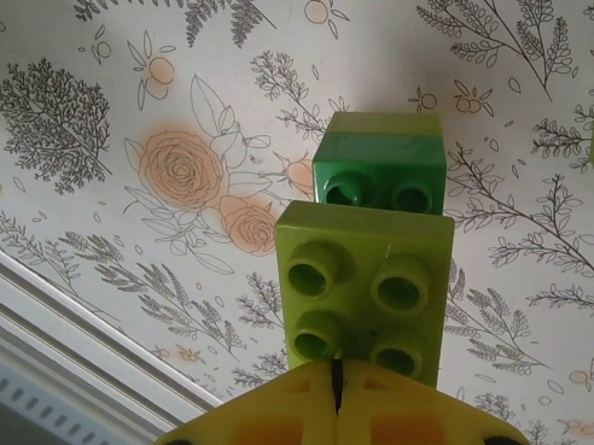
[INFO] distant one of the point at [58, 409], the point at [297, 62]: the point at [58, 409]
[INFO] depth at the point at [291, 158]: 19.7 cm
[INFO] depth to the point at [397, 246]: 8.3 cm
